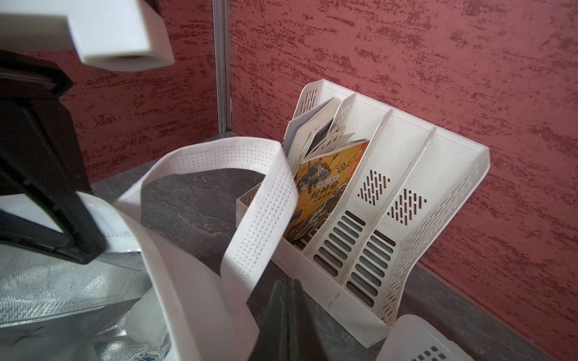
Figure out the depth difference between the surface at (425,174) and the closer surface at (312,141)
Answer in centimeters. Answer in JSON. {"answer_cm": 6.8}
Any idea how far the surface at (109,236) is from the surface at (343,206), in centimeters? Answer in JSON. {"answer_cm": 50.5}
Tell me how far into the scene the surface at (75,114) sits, measured from the camera. Answer in centimeters. Answer in JSON. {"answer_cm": 44.5}
Of the surface at (343,206) and the surface at (109,236), which lies nearer to the camera? Answer in JSON. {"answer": "surface at (109,236)"}
